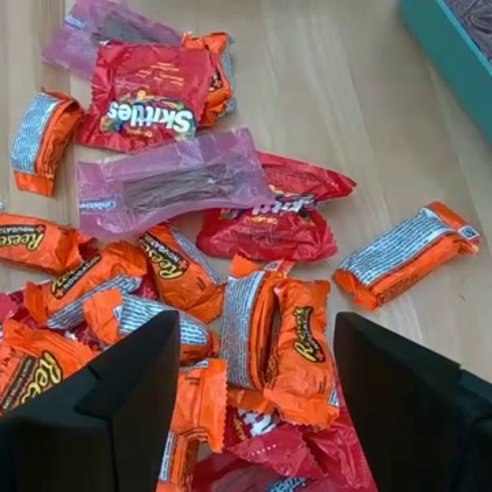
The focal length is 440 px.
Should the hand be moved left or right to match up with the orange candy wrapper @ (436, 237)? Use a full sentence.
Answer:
The side of the gripper that the orange candy wrapper @ (436, 237) is on is the right.
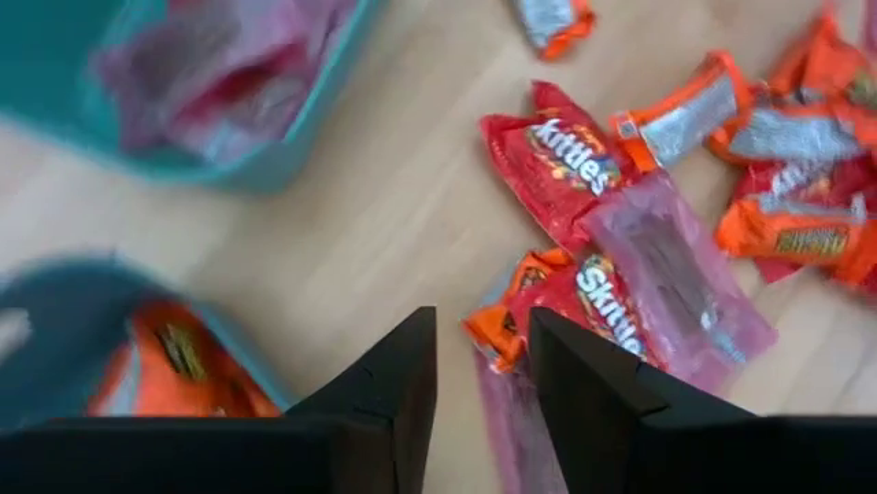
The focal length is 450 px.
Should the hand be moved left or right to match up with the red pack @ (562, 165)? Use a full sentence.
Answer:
The side of the gripper that the red pack @ (562, 165) is on is the right.
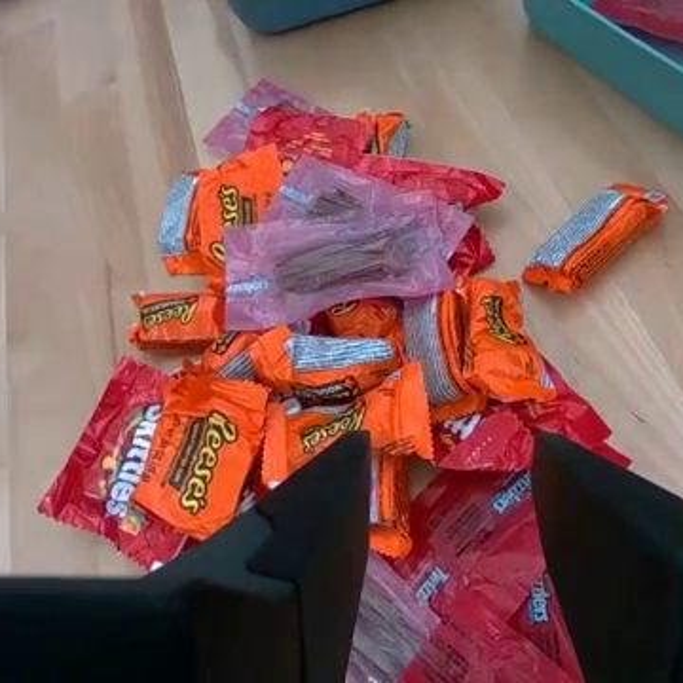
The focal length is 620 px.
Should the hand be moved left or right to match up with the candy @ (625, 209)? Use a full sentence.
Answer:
The side of the gripper that the candy @ (625, 209) is on is the right.
